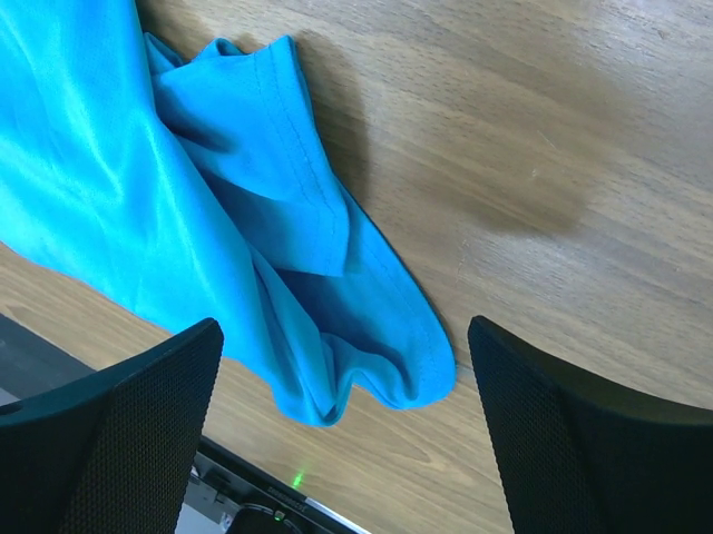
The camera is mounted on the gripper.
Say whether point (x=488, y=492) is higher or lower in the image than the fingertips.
Lower

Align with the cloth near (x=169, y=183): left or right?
Left

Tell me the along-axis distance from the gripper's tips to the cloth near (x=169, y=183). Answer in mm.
60 mm

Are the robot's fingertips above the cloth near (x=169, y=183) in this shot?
No

